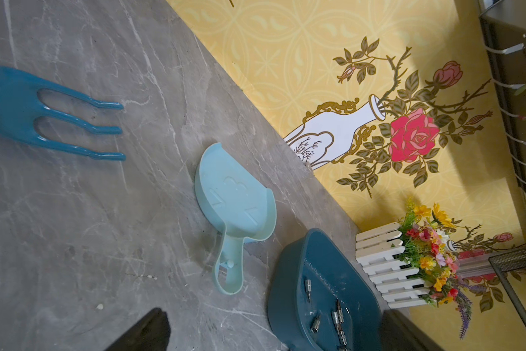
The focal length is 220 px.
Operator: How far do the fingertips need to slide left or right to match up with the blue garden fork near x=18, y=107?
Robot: 20.5cm left
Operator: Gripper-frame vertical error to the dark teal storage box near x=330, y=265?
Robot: 20.5cm down
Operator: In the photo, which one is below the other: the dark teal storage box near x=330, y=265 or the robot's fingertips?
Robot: the robot's fingertips
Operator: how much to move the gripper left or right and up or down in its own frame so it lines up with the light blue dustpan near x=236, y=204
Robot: 5.2cm left and 7.7cm down
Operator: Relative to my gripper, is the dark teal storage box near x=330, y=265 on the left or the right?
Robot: right
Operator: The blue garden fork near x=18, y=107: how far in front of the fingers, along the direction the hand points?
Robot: approximately 12.9cm
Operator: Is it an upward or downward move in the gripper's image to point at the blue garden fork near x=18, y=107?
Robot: up
